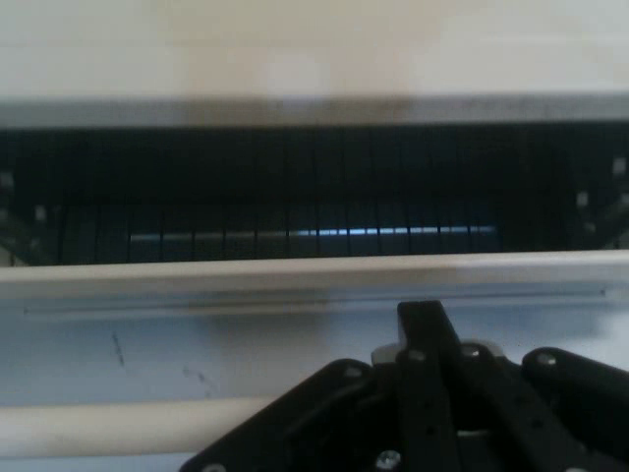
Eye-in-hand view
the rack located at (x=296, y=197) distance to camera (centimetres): 48.0
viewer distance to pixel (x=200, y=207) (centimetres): 47.9
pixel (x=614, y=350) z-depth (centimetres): 48.0
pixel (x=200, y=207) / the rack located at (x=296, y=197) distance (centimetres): 7.7
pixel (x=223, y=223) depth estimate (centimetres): 47.9
